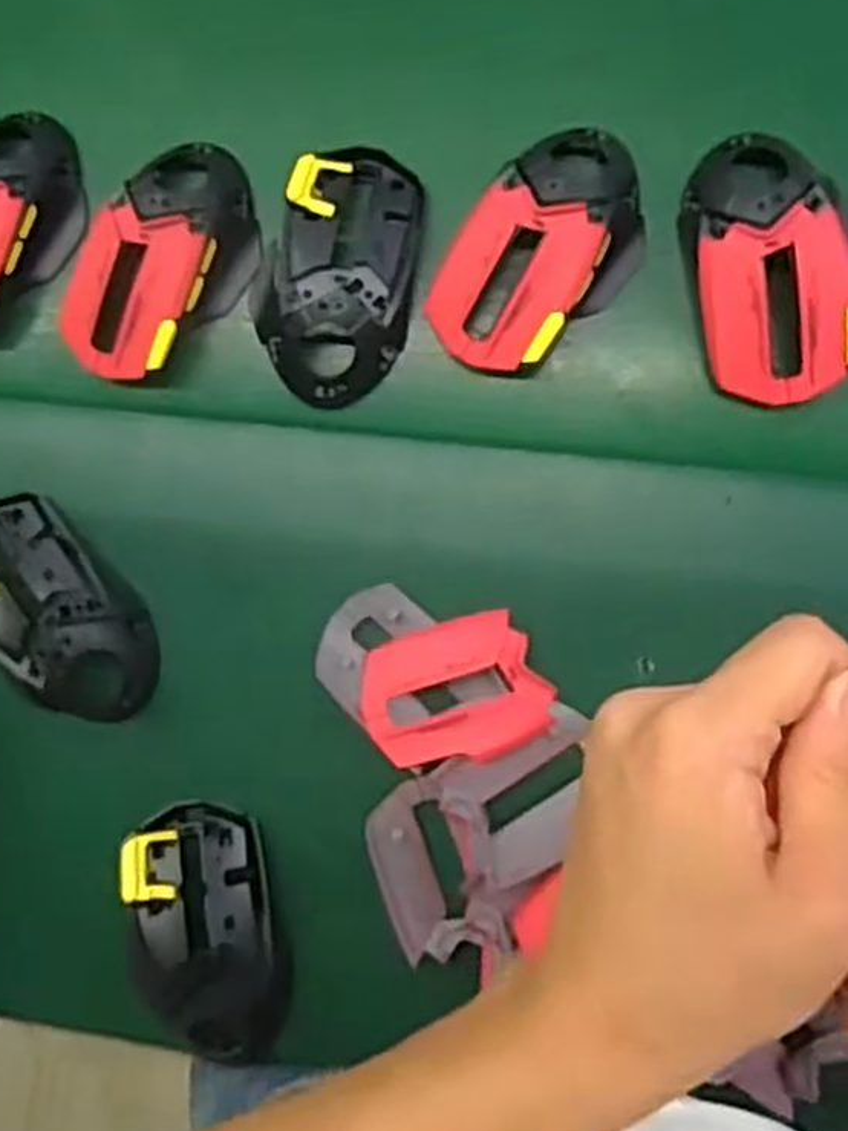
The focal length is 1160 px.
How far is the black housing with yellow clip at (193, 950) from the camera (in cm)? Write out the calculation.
Endpoints: (175, 805), (236, 1065)
Actual span ≈ 12.4 cm
Span in pixels = √((236 - 175)² + (1065 - 805)²) = 267 px
Distance = focal length × actual span / span in pixels = 1160 × 12.4 / 267 = 53.9 cm
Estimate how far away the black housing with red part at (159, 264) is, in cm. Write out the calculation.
Endpoints: (247, 176), (70, 354)
Actual span ≈ 12.0 cm
Span in pixels = √((247 - 70)² + (354 - 176)²) = 251 px
Distance = focal length × actual span / span in pixels = 1160 × 12.0 / 251 = 55.5 cm
